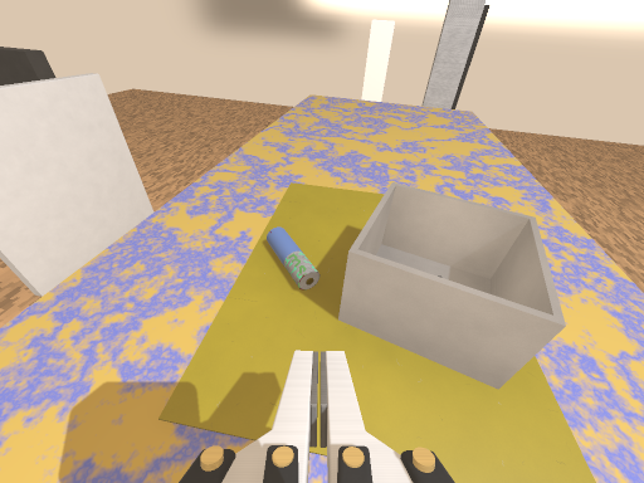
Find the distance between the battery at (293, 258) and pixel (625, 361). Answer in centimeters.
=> Around 26.1 cm
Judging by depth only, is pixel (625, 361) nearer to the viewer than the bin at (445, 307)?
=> No
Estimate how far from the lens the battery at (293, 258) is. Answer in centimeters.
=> Around 23.3 cm
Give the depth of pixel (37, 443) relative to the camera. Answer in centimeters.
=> Around 14.3 cm
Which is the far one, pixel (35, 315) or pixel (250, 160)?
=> Pixel (250, 160)
